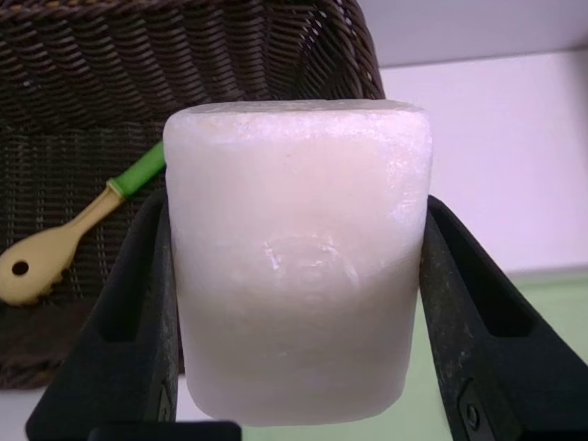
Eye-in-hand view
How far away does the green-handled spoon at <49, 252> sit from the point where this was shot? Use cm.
27.3 cm

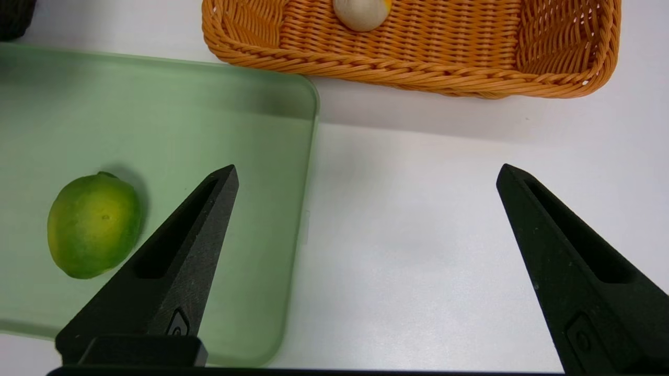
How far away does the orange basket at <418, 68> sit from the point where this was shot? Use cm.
23.6 cm

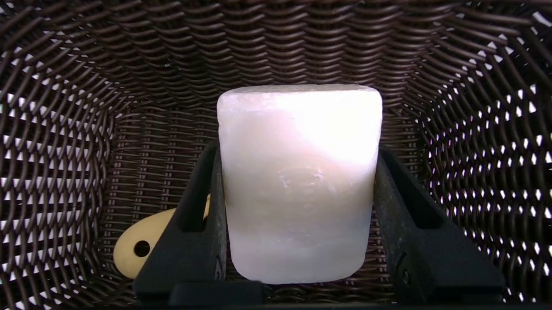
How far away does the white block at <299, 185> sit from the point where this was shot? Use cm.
14.3 cm

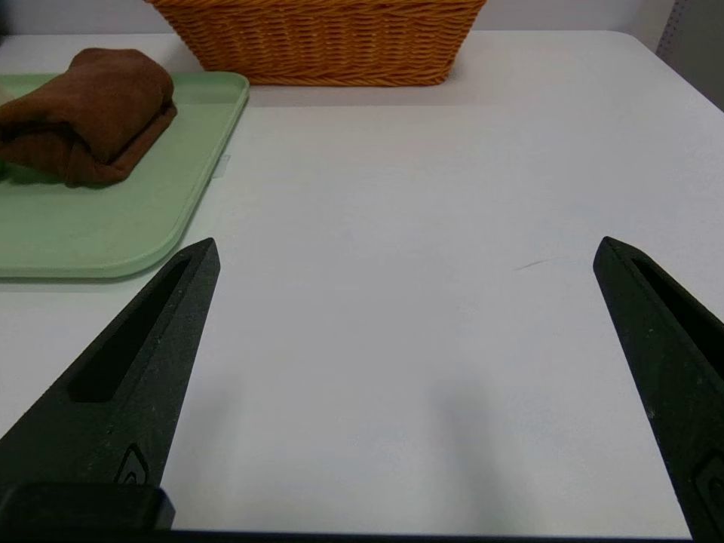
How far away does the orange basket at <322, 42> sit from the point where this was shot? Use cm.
41.3 cm

